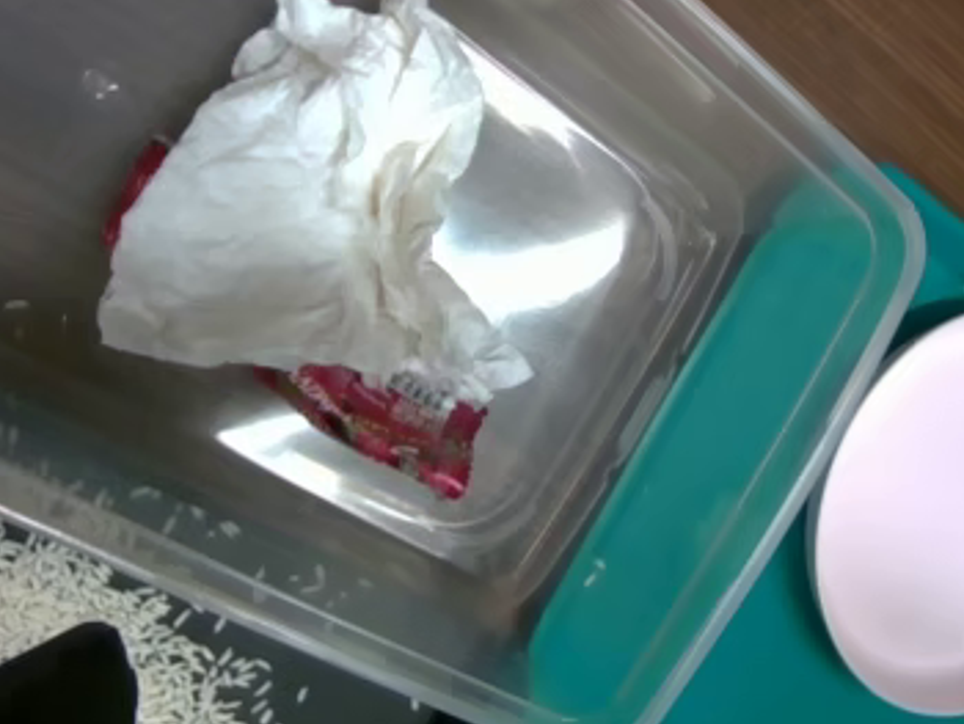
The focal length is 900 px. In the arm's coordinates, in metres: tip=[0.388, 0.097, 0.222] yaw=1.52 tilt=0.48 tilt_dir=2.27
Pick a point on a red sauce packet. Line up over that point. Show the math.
Red sauce packet: at (400, 422)
Going straight down, the gripper lands at: (344, 389)
Gap right in the image ≈ 0.017 m
Gap up in the image ≈ -0.011 m
Image right, in the arm's axes = (cos(yaw), sin(yaw)) = (cos(1.52), sin(1.52)) = (0.051, 0.999)
Image up, in the arm's axes = (-sin(yaw), cos(yaw)) = (-0.999, 0.051)
Move = gap right · image right + gap up · image up = 0.017 · (0.051, 0.999) + (-0.011) · (-0.999, 0.051) = (0.012, 0.016) m
Target = tip + move = (0.388, 0.097) + (0.012, 0.016) = (0.400, 0.113) m
Length of the move = √(0.012² + 0.016²) = 0.02000 m
Lined up already (within 0.02 m)? 0.02000 ≥ 0.02, so no
